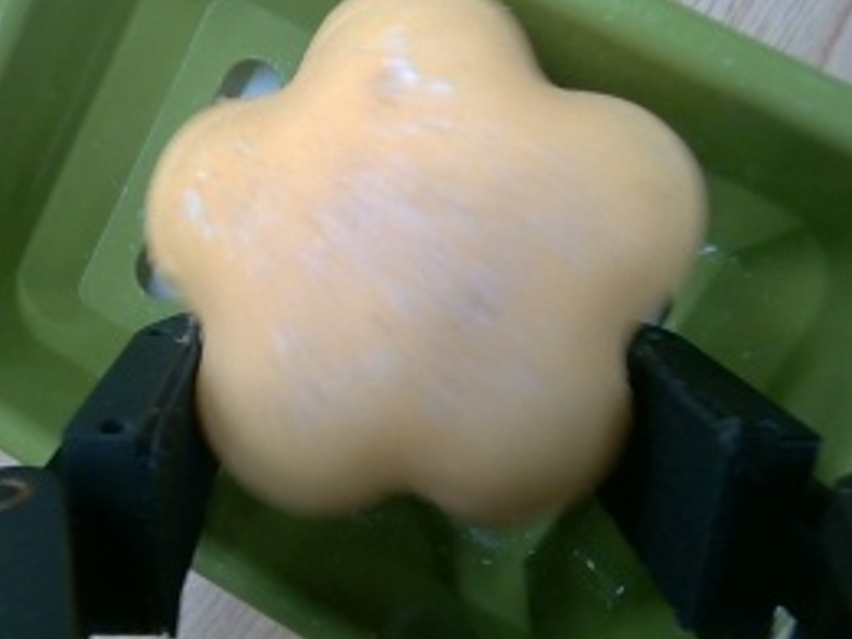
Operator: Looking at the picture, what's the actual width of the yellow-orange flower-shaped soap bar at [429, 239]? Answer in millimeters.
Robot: ~61 millimeters
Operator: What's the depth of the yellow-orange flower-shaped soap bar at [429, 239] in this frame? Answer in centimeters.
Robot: ~7.3 centimeters
